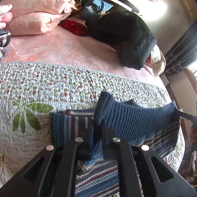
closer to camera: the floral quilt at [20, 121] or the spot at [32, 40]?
floral quilt at [20, 121]
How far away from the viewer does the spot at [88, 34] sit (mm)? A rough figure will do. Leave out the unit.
565
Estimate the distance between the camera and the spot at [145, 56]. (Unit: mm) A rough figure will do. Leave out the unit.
452
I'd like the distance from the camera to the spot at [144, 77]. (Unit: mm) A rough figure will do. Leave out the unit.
589
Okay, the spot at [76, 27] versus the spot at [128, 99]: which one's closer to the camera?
spot at [128, 99]
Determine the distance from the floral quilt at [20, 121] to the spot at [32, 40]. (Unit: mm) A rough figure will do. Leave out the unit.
419
